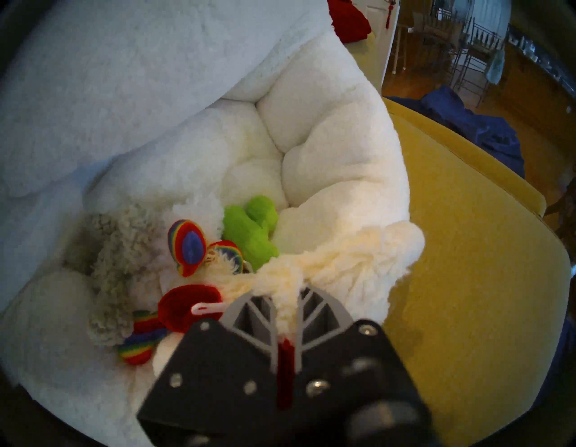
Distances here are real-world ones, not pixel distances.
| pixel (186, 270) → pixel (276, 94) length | 27.8 centimeters |
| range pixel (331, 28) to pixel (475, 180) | 42.6 centimeters |
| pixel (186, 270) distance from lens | 12.8 centimeters |
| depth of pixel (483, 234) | 33.5 centimeters |
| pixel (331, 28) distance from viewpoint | 26.1 centimeters |
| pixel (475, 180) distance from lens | 42.5 centimeters |
